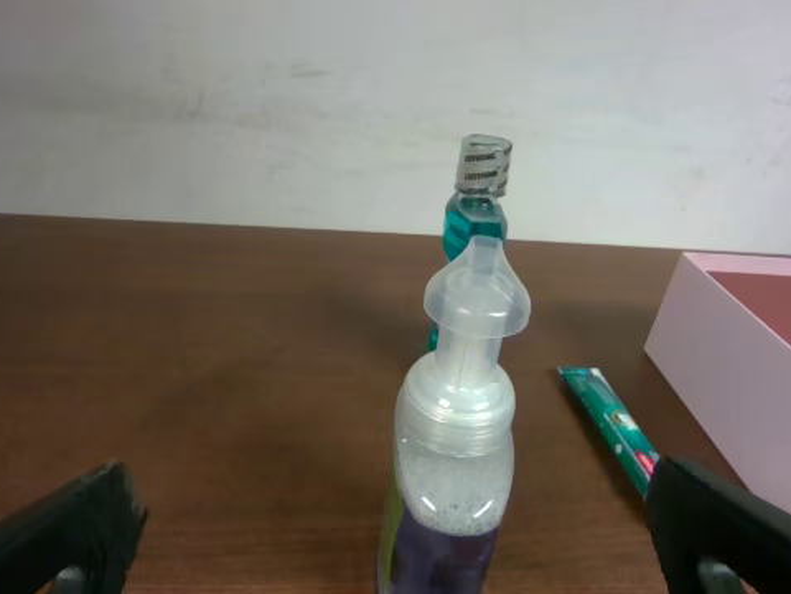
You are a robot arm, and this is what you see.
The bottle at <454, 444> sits 95 mm from the gripper's fingertips.
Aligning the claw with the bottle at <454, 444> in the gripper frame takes 20 mm right and 56 mm down.
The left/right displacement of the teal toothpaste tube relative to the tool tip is 144 mm right.
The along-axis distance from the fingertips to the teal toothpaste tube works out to 200 mm.
